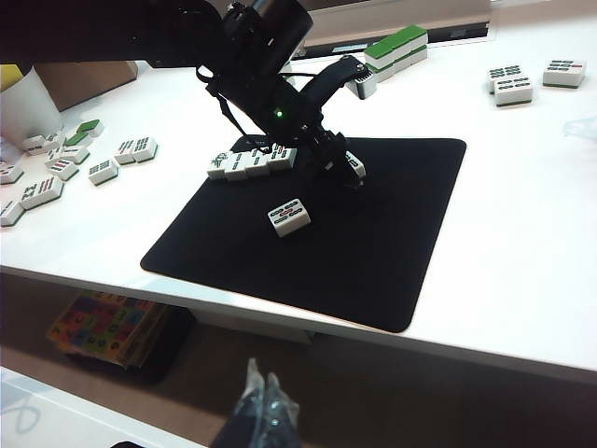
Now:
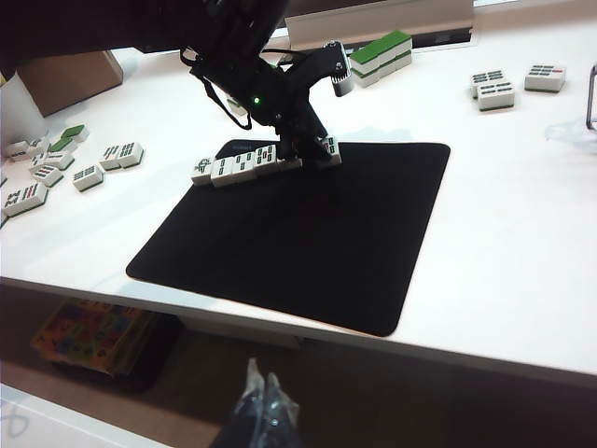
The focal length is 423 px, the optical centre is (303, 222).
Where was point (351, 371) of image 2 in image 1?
[361, 367]
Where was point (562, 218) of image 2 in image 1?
[580, 216]
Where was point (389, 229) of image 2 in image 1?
[403, 225]
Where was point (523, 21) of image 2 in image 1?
[542, 15]
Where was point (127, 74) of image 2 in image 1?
[141, 69]
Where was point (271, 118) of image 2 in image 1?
moved
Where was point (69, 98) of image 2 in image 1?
[84, 93]
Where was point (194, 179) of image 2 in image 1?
[209, 173]
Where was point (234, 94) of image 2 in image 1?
moved
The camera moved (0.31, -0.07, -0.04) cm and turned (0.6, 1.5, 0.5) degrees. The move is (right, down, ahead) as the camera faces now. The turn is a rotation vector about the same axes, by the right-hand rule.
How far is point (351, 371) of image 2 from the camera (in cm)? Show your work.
Match in image 1: (361, 367)
Lens distortion: small
Without the rotation = (361, 367) rotated by (-0.6, -1.5, -0.5) degrees = (351, 371)
Disparity in x = 351 - 351 = 0 px, too small to triangulate
Depth by eye ≈ 118.0 cm
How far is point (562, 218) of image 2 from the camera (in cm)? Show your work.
Match in image 1: (580, 216)
Lens distortion: small
Without the rotation = (580, 216) rotated by (-0.6, -1.5, -0.5) degrees = (564, 218)
Disparity in x = 564 - 562 = 2 px, too small to triangulate
Depth by eye ≈ 42.9 cm
